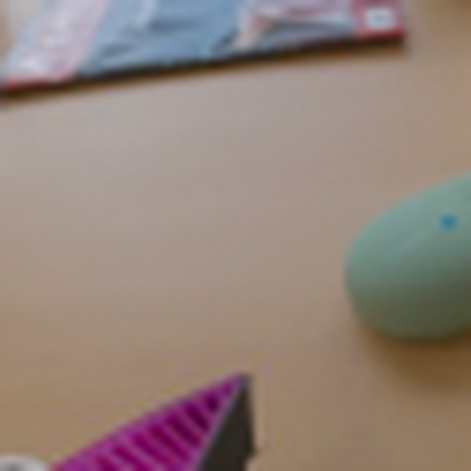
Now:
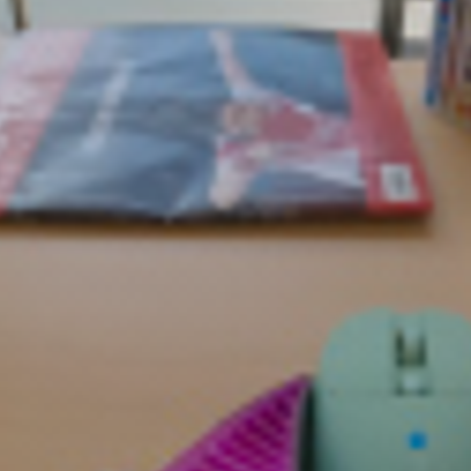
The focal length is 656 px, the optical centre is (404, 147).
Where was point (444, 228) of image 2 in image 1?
[421, 50]
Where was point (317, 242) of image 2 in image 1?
[319, 66]
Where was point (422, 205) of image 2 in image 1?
[398, 31]
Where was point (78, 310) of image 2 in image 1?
[137, 128]
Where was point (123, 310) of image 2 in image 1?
[172, 123]
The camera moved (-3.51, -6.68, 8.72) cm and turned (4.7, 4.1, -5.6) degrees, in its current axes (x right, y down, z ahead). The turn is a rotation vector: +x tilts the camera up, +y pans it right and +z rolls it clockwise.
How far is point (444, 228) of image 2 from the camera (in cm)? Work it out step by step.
Match in image 1: (421, 50)
Lens distortion: small
Corrected for the turn = (421, 50) rotated by (-4.7, -4.1, 5.6) degrees = (381, 104)
Shift in y = 104 - 228 = -124 px
Pixels from centre = 104 - 147 = -43 px
Depth = (focal length * move down - pixels from centre * move ahead) / shift = (656 * (-6.68) - (-43) * 8.72) / (-124) = (-4382.08 - (-374.96)) / (-124) = -4007.12 / (-124) = 32.3 cm
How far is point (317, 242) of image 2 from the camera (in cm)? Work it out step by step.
Match in image 1: (319, 66)
Lens distortion: small
Corrected for the turn = (319, 66) rotated by (-4.7, -4.1, 5.6) degrees = (277, 109)
Shift in y = 109 - 242 = -133 px
Pixels from centre = 109 - 147 = -38 px
Depth = (focal length * move down - pixels from centre * move ahead) / shift = (656 * (-6.68) - (-38) * 8.72) / (-133) = (-4382.08 - (-331.36)) / (-133) = -4050.72 / (-133) = 30.5 cm
